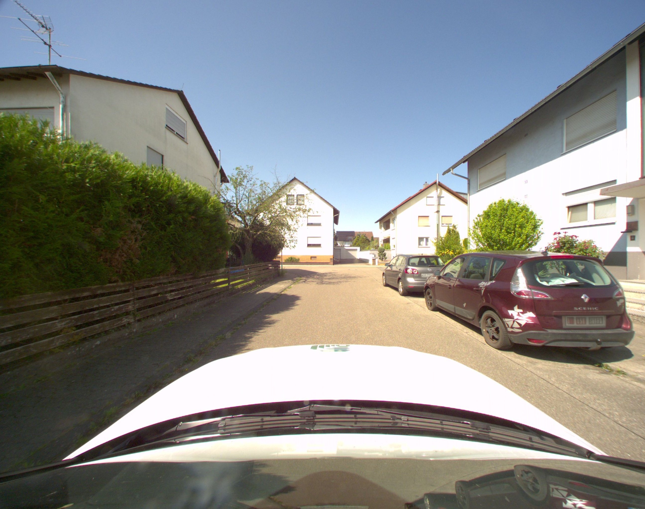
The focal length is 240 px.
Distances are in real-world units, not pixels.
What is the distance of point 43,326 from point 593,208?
1408 cm

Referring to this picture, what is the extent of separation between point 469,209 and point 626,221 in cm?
880

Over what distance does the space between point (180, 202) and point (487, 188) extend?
50.0 feet

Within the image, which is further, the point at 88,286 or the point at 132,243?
the point at 132,243

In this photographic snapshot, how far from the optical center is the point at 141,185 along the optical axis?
15.4ft

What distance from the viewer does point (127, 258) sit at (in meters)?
4.34

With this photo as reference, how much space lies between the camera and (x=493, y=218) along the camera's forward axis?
8.48 meters

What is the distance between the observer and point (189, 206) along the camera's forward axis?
18.6ft

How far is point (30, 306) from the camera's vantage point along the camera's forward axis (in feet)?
9.97

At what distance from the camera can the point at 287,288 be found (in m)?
11.0

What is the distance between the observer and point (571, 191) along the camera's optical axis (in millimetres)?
8990

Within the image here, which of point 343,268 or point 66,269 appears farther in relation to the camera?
point 343,268

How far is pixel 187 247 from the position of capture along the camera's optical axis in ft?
18.6

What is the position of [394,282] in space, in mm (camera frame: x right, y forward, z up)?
(2794, 9944, -1215)

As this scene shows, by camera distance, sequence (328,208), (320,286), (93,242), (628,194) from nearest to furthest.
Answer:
(93,242) < (628,194) < (320,286) < (328,208)

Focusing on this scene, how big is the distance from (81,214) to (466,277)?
697cm

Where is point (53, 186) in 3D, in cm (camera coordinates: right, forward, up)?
(-344, 303, 83)

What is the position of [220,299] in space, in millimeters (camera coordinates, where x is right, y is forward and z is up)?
(-3470, 7879, -1496)

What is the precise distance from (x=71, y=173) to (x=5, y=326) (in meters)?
1.96

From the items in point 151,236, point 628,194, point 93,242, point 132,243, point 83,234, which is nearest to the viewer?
point 83,234

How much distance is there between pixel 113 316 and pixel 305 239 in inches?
1103

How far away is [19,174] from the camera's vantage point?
9.37ft

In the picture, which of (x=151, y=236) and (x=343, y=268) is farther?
(x=343, y=268)
